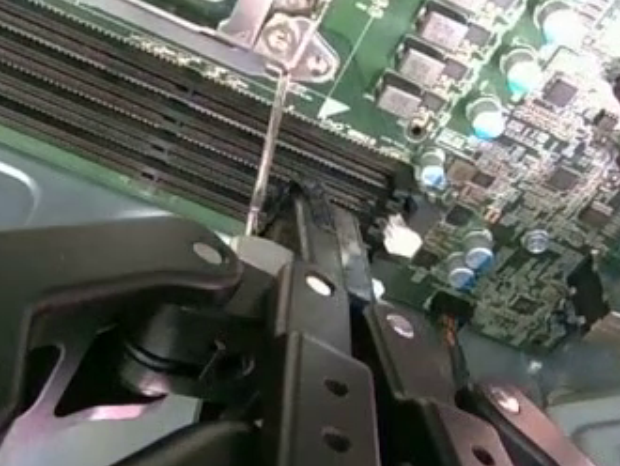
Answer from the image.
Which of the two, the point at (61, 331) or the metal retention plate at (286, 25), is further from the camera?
the metal retention plate at (286, 25)
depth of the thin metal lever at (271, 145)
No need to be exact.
205 millimeters
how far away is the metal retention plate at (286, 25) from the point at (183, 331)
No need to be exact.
100 millimeters
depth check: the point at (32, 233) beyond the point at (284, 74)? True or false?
false
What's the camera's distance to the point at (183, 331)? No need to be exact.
108 millimeters
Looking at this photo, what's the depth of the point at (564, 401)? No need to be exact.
203 millimeters
